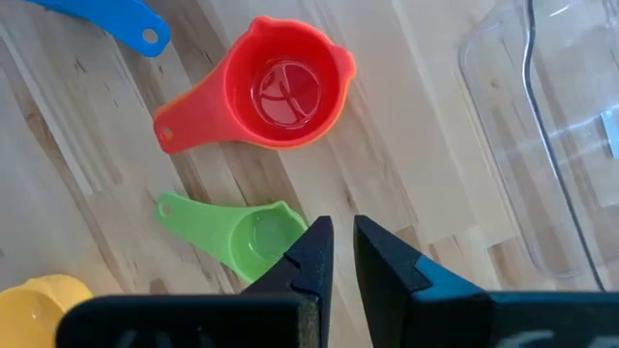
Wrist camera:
In image space, the end effector points at the green cup located at x=243, y=237 after moving down.
The distance from the camera to the basket located at x=542, y=145 is 26.2cm.
Measured sideways from the fingers, the position of the red cup located at x=285, y=97 is 3.4cm left.
